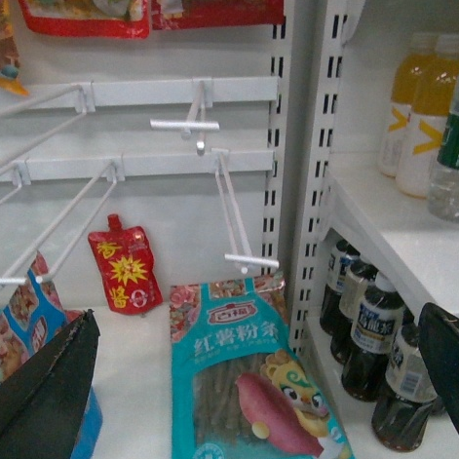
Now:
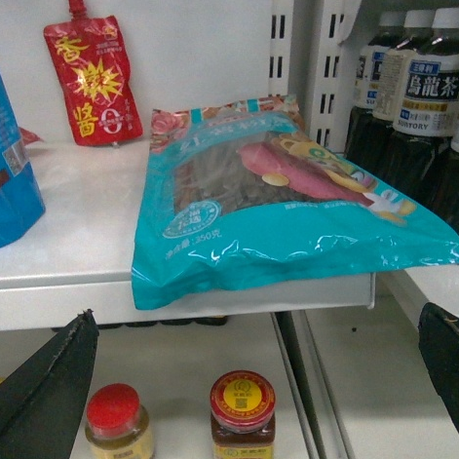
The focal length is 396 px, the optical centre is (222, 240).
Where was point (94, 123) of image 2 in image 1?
[125, 300]
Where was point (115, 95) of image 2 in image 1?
[142, 280]
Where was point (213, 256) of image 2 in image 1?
out of view
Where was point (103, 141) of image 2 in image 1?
[133, 312]
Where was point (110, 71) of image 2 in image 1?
[138, 262]
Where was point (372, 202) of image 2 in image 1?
[322, 449]
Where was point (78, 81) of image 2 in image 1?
[113, 270]
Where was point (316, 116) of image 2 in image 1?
[299, 280]
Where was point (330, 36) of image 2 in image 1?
[309, 230]
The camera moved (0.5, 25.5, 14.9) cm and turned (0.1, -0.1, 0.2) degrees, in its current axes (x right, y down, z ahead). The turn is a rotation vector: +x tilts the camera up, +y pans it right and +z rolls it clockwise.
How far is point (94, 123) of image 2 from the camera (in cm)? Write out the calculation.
In image 1: (125, 300)
Lens distortion: small
Without the rotation = (125, 300) rotated by (-0.1, 0.1, -0.2) degrees = (126, 301)
Disparity in y = 301 - 123 = 178 px
Pixels from centre = 301 - 240 = 61 px
Depth = (focal length · move down - pixels from centre · move ahead) / disparity = (396 · 25.5 - 61 · 14.9) / 178 = (10098 - 908.9) / 178 = 9189.1 / 178 = 51.6 cm
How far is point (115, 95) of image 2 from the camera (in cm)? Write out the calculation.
In image 1: (142, 280)
Lens distortion: small
Without the rotation = (142, 280) rotated by (-0.1, 0.1, -0.2) degrees = (143, 281)
Disparity in y = 281 - 95 = 186 px
Pixels from centre = 281 - 240 = 41 px
Depth = (focal length · move down - pixels from centre · move ahead) / disparity = (396 · 25.5 - 41 · 14.9) / 186 = (10098 - 610.9) / 186 = 9487.1 / 186 = 51.0 cm
